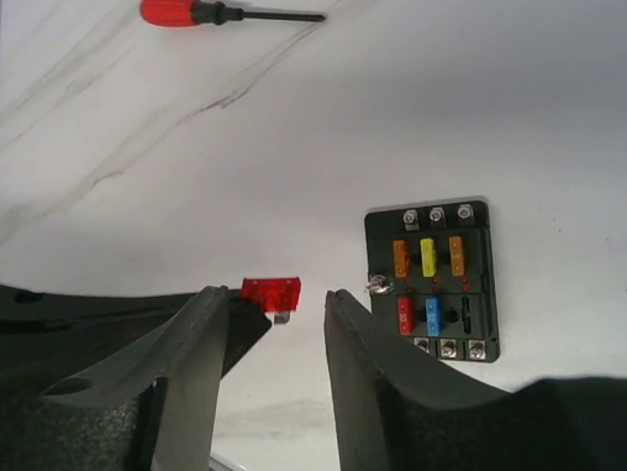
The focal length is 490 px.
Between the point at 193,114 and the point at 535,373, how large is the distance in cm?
28.9

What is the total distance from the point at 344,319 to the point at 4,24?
62.3 centimetres

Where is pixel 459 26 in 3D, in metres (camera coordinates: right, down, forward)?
(0.077, -0.111, 0.262)

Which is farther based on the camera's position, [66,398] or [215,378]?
[215,378]

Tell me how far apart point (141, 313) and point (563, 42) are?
22.6 centimetres

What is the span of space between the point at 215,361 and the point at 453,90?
205mm

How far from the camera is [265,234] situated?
33.6 centimetres

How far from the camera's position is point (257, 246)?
340 millimetres

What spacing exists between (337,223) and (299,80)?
97 mm

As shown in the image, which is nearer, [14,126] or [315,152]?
[315,152]

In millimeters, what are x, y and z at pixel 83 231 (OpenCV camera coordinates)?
(-226, -4, 462)

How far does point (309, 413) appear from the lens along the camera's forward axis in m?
0.321

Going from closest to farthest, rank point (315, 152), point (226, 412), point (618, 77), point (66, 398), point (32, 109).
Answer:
point (66, 398)
point (618, 77)
point (315, 152)
point (226, 412)
point (32, 109)

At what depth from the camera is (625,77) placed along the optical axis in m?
0.225

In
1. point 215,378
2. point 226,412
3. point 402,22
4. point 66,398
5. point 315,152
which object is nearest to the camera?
point 66,398

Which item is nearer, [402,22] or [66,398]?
[66,398]

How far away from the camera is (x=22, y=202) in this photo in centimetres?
53.1

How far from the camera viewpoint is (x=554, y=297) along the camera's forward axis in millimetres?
242

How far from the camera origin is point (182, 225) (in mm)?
382

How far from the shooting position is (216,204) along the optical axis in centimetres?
36.0

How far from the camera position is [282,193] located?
0.327 metres

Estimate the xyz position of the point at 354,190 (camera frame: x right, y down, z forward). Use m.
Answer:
(0.025, -0.027, 0.298)

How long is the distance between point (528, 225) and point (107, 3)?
1.318ft
